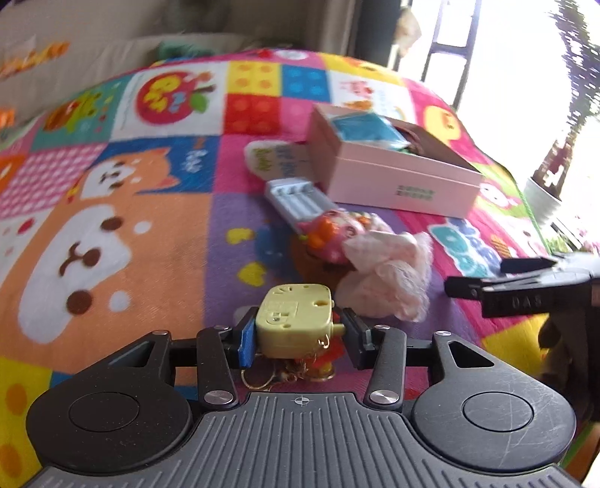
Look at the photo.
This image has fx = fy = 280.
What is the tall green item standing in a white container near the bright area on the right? It is a potted plant.
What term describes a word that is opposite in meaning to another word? An antonym.
Checking: how far is the surface at <280, 135> from my camera right now? 0.435 metres
How much farther than the spot at <294, 319> is the play mat at <157, 240> from the camera? 0.083 metres
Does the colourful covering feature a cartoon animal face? Yes, it does.
Which is farther from the spot the photo was taken from, the spot at <330, 234> or the spot at <297, 200>? the spot at <297, 200>
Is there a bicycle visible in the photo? No, there is no bicycle visible in the photo.
